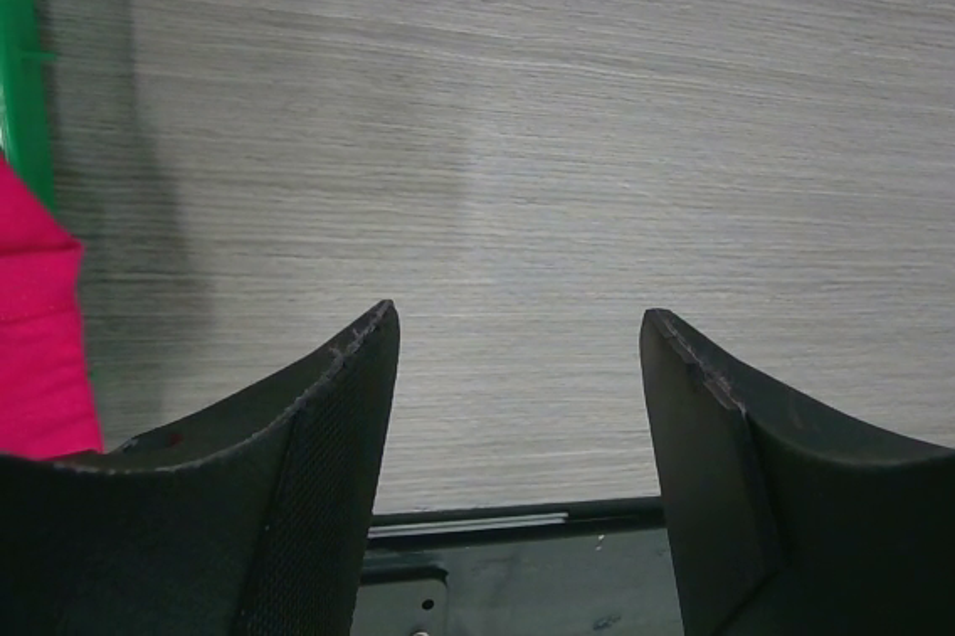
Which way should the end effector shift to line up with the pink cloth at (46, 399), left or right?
left
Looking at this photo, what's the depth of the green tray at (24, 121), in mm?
210
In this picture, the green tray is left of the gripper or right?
left
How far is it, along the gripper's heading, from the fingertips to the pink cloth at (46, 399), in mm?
9
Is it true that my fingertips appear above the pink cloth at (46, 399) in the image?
yes
